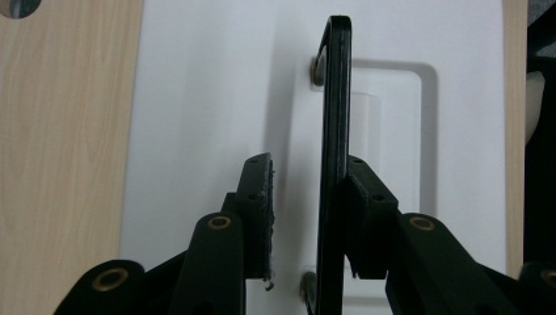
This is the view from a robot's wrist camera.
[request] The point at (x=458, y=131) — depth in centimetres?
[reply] 27.7
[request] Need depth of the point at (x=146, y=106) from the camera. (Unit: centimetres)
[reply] 27.9
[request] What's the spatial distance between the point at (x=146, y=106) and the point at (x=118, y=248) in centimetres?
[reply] 13.9
